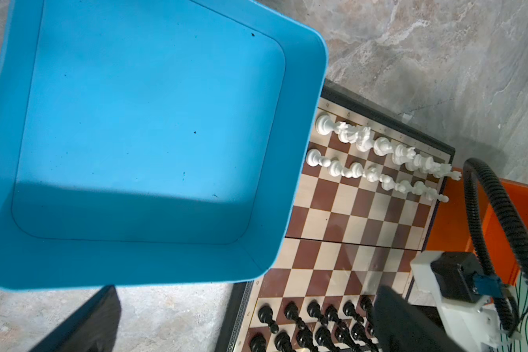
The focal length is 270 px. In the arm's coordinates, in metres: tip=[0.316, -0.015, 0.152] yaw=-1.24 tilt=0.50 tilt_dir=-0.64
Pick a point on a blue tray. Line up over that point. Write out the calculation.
Blue tray: pixel (160, 82)
Going straight down, the gripper lands at: (172, 180)
Offset right in the picture ≈ -0.005 m
Offset up in the picture ≈ 0.075 m
Picture right, in the arm's axes = (cos(yaw), sin(yaw)) = (cos(-1.24), sin(-1.24)) = (0.325, -0.946)
Picture up, in the arm's axes = (-sin(yaw), cos(yaw)) = (0.946, 0.325)
Move = offset right × picture right + offset up × picture up = -0.005 × (0.325, -0.946) + 0.075 × (0.946, 0.325) = (0.069, 0.029) m
Target = tip + move = (0.316, -0.015) + (0.069, 0.029) = (0.385, 0.014) m
Distance to move = √(0.069² + 0.029²) = 0.075 m
Lined up before moving (within 0.02 m)? 0.075 ≥ 0.02, so no
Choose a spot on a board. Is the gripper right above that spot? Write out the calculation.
Board: pixel (355, 240)
Going straight down, the gripper lands at: (172, 180)
Offset right in the picture ≈ 0.206 m
Offset up in the picture ≈ -0.094 m
Picture right, in the arm's axes = (cos(yaw), sin(yaw)) = (cos(-1.24), sin(-1.24)) = (0.325, -0.946)
Picture up, in the arm's axes = (-sin(yaw), cos(yaw)) = (0.946, 0.325)
Move = offset right × picture right + offset up × picture up = 0.206 × (0.325, -0.946) + (-0.094) × (0.946, 0.325) = (-0.022, -0.225) m
Target = tip + move = (0.316, -0.015) + (-0.022, -0.225) = (0.294, -0.240) m
Distance to move = √((-0.022)² + (-0.225)²) = 0.226 m
Lined up (within 0.02 m)? 0.226 ≥ 0.02, so no
